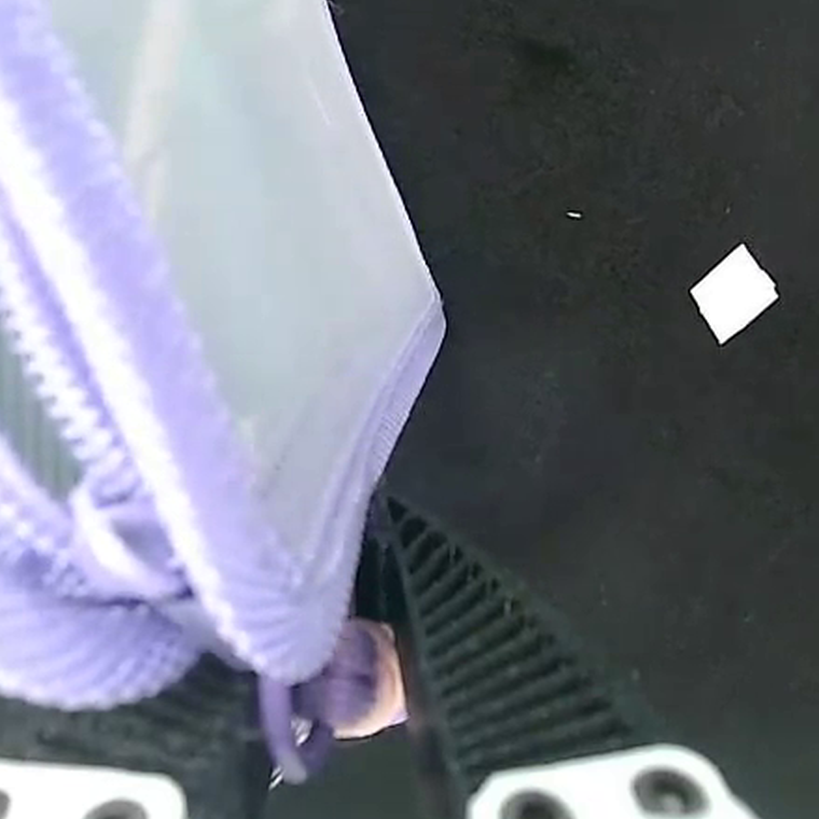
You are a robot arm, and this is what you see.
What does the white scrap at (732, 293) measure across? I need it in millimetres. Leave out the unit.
25
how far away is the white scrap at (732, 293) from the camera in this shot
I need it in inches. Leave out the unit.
10.7
